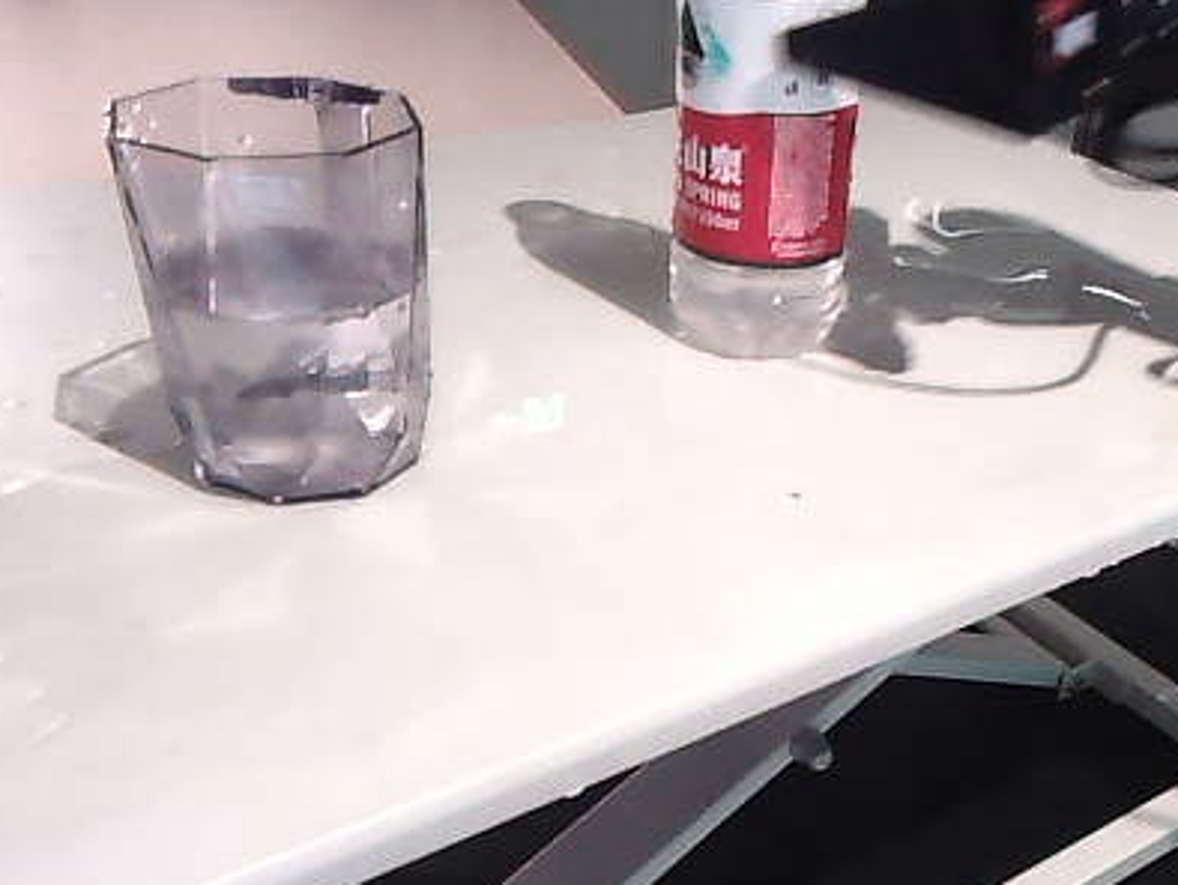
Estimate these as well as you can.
Give the true size of the mug at <270, 282> along its longest axis. (Unit: inches) Digits only. 4.8
Say how far the table at <713, 536> is from the mug at <270, 282>. (Unit: inches) Digits only. 5.5
Quick one: depth of the table at <713, 536>, in inches? Digits only. 15.9
